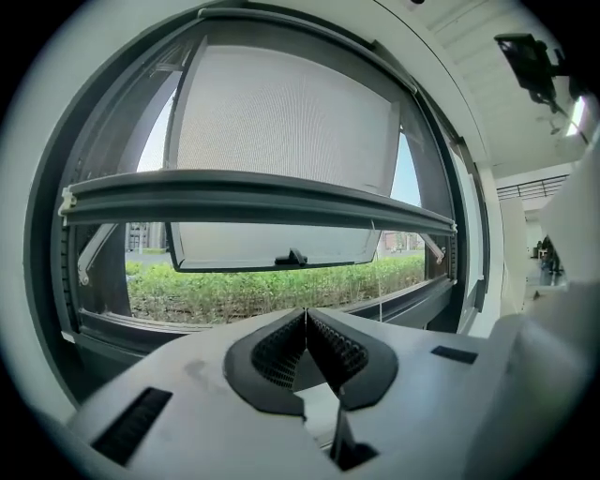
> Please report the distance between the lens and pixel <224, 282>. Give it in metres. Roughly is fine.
About 1.06 m.
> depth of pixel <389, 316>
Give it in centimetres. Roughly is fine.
About 17 cm.
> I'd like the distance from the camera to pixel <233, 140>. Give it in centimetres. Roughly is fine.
About 33 cm.
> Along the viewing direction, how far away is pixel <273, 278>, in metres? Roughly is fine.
About 1.16 m.
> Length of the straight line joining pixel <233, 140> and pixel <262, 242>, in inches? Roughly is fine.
About 13 in.
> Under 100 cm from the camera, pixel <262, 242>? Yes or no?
Yes.
